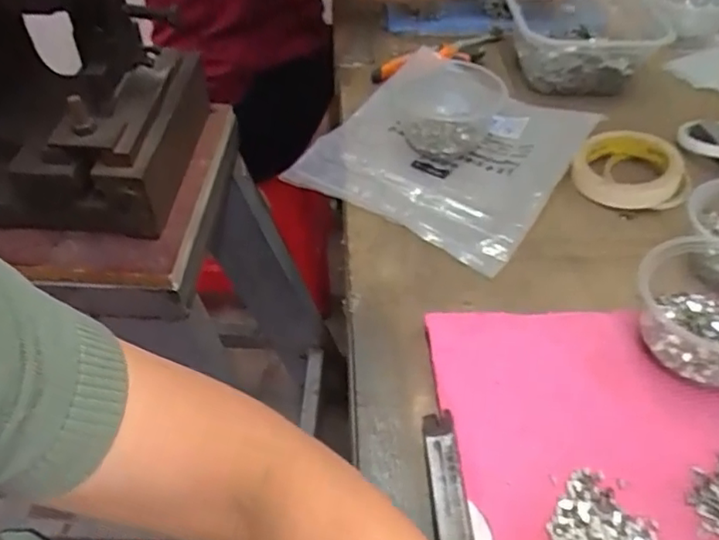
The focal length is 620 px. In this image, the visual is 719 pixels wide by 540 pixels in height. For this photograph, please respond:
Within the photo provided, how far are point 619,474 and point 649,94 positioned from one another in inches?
18.88

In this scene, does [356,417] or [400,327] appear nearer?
[356,417]

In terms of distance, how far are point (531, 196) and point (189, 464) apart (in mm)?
408

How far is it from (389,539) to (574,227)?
14.79 inches

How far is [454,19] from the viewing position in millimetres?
804

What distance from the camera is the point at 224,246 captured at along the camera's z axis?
37.25 inches

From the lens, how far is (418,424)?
42.7cm

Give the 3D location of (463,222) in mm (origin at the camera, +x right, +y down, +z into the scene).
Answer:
(96, -44, 568)

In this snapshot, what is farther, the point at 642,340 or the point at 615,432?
the point at 642,340

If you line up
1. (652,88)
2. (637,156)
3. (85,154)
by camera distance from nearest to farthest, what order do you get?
(85,154), (637,156), (652,88)

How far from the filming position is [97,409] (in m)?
0.25

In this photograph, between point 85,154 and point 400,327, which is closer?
point 400,327

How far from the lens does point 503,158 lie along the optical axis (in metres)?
0.63

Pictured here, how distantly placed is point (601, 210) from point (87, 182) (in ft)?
1.57

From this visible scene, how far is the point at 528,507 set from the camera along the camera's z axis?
0.38 metres

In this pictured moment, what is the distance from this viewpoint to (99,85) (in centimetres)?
55.1

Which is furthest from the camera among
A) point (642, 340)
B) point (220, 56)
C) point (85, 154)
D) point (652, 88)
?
point (220, 56)

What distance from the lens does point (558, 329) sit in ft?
1.56

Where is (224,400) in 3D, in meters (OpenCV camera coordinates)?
(-0.067, 0.065, 0.307)

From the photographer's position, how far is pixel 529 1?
818 mm

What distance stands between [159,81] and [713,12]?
0.68 m

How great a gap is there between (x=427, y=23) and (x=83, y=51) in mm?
454

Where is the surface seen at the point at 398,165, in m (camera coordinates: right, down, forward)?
(0.039, -0.105, 0.621)
